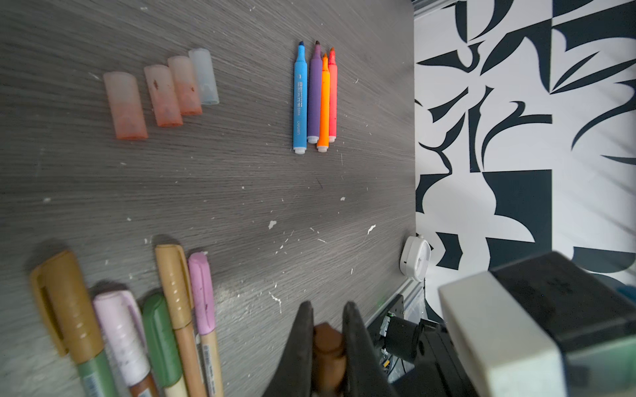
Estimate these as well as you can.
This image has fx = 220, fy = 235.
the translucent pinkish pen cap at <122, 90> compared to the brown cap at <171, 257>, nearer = translucent pinkish pen cap
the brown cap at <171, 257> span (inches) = 2
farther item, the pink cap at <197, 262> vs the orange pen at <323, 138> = orange pen
